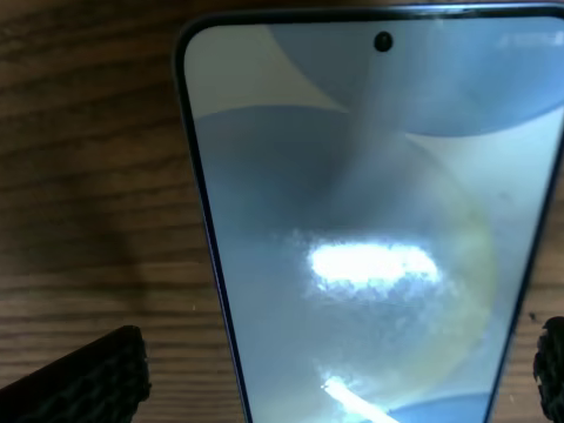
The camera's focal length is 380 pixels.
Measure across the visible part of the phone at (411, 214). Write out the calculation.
Actual size: about 7.8 cm
Edges: (205, 219), (544, 211)
Size in pixels = sqrt((544 - 205)^2 + (219 - 211)^2) = 339 px
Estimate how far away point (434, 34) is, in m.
0.068
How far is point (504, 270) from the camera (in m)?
0.095
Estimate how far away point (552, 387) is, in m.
0.083
